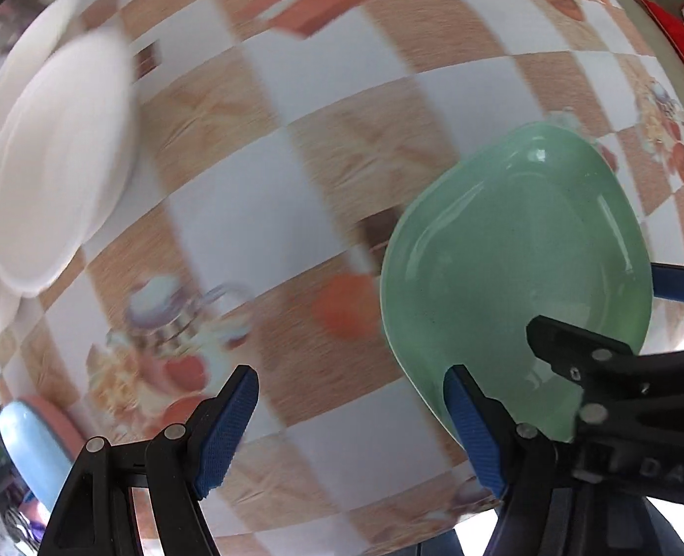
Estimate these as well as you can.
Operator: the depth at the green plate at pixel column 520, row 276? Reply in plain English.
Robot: The camera depth at the green plate at pixel column 520, row 276 is 148mm.
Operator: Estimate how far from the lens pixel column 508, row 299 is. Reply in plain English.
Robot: Measured from the camera, pixel column 508, row 299 is 149mm away.
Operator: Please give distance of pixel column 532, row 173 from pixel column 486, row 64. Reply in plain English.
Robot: In the real scene, pixel column 532, row 173 and pixel column 486, row 64 are separated by 76mm, point to point.
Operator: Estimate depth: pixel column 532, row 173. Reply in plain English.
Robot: Pixel column 532, row 173 appears at a camera distance of 144mm.
